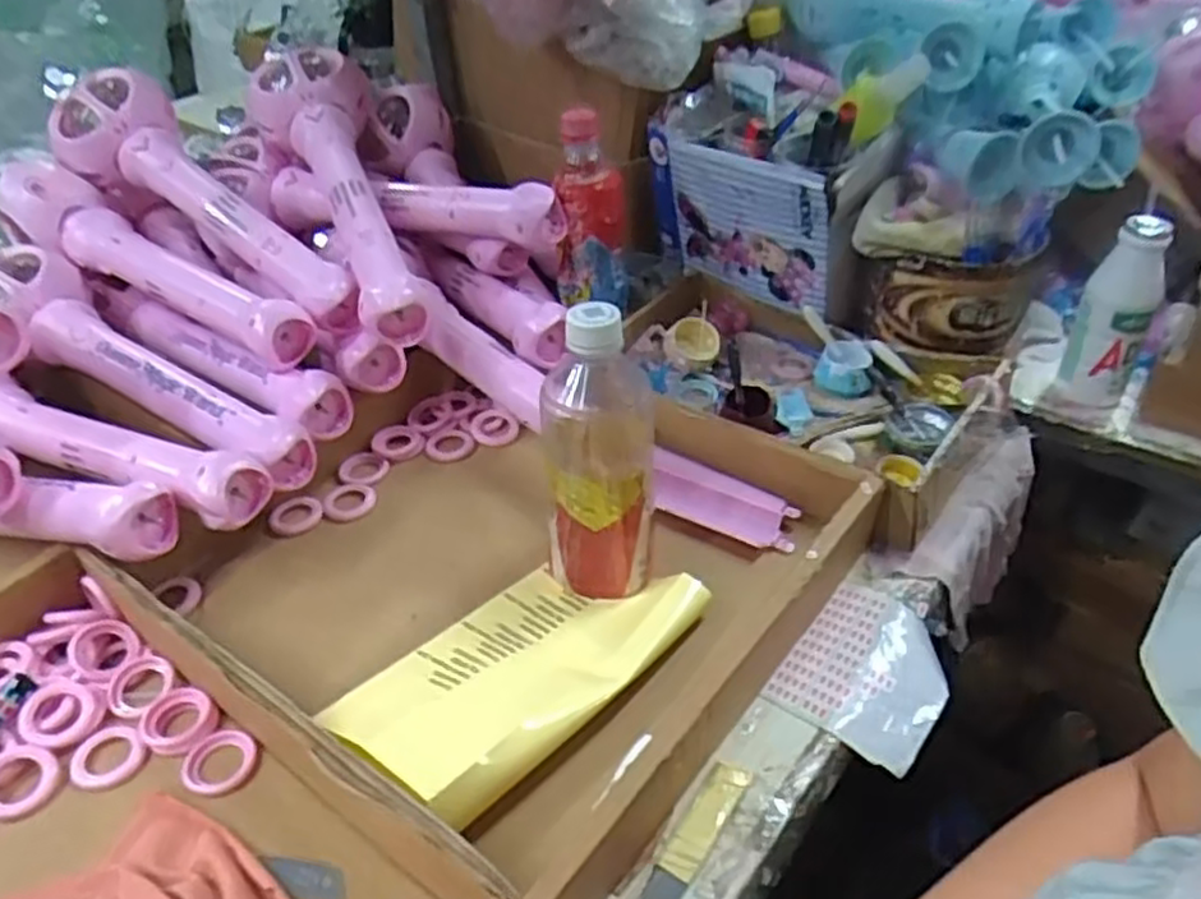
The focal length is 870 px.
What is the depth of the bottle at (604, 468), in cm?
52.1
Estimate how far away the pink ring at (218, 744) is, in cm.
46.8
